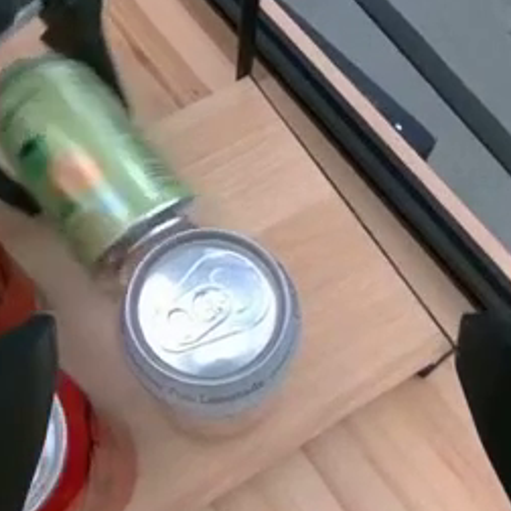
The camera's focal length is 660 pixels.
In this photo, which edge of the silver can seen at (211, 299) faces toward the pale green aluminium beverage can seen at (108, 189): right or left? left
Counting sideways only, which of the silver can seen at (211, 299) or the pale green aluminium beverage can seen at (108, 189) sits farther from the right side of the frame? the pale green aluminium beverage can
